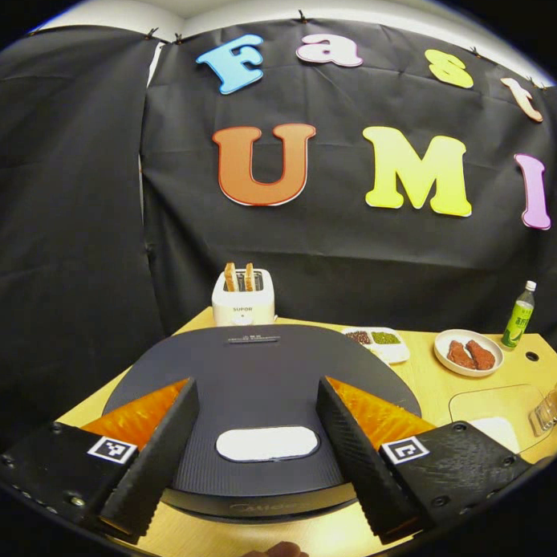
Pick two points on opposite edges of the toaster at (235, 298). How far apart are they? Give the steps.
Physical span ≈ 12.8 cm
Edge pixels: (212, 301), (274, 294)
Apparent span = √((274 - 212)² + (301 - 294)²) = 62 px
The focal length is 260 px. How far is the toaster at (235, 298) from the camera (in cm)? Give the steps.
Depth = focal length · physical span / apparent span = 260 · 12.8 / 62 = 53.7 cm
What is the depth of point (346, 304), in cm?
75.5
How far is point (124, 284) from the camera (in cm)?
75.8
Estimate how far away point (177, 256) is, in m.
0.805
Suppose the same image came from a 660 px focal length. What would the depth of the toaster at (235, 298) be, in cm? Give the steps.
Depth = focal length · physical span / apparent span = 660 · 12.8 / 62 = 136.3 cm
